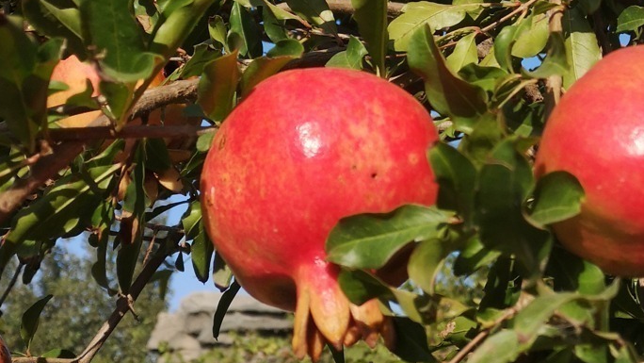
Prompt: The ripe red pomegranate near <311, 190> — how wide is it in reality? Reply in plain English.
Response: The ripe red pomegranate near <311, 190> is approximately 8.3 cm in width.

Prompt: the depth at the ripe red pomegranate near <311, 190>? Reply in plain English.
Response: In camera coordinates, the ripe red pomegranate near <311, 190> has a depth of 57.4 cm.

